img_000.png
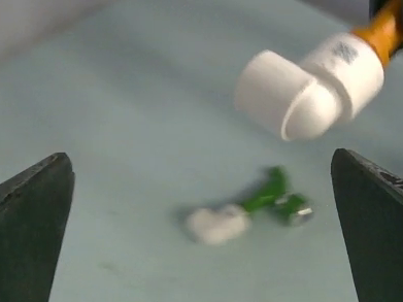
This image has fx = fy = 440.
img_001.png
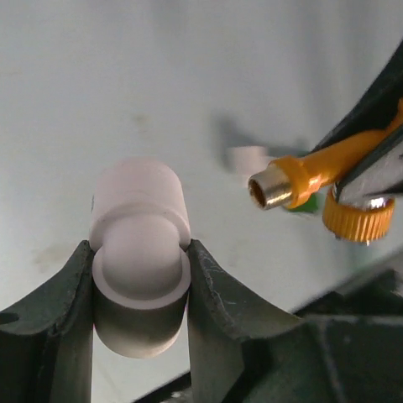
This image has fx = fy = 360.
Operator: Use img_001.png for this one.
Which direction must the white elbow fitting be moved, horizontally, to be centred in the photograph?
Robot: Right
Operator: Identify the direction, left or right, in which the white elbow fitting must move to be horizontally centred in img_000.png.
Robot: Left
